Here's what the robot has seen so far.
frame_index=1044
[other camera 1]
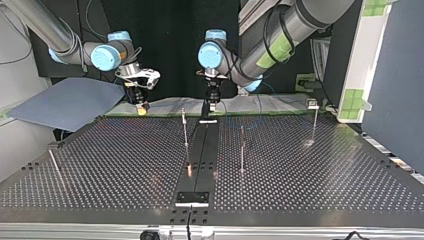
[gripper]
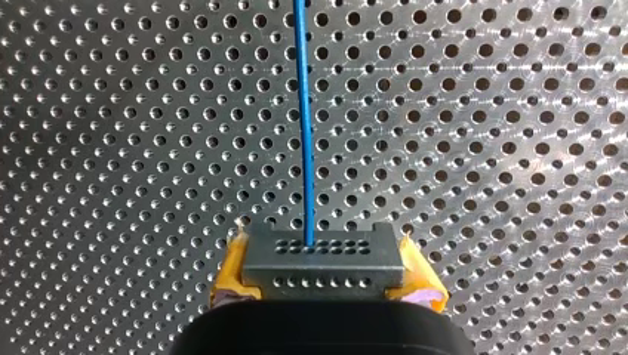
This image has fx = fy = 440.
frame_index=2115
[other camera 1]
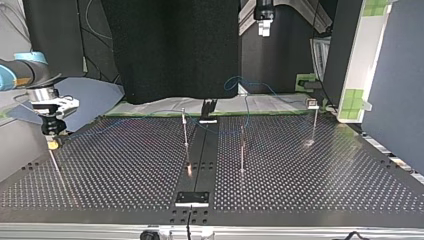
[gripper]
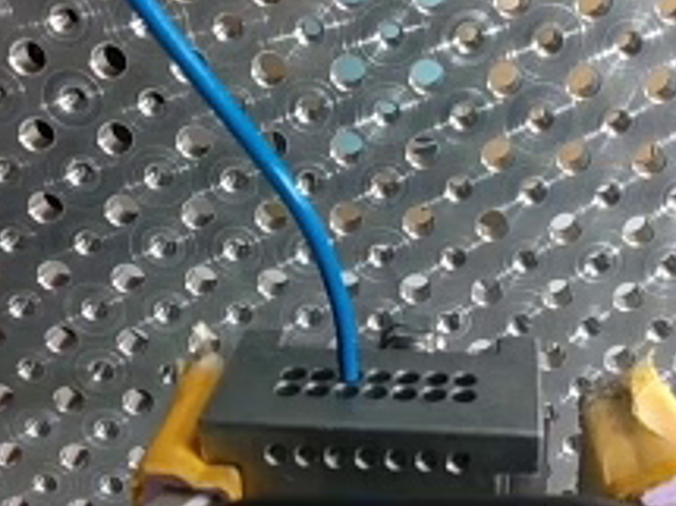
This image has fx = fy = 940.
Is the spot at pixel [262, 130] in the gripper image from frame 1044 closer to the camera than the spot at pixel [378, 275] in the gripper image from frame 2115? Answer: nope
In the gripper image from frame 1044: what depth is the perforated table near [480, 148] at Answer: approx. 0.293 m
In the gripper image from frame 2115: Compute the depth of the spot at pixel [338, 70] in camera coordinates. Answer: approx. 0.243 m
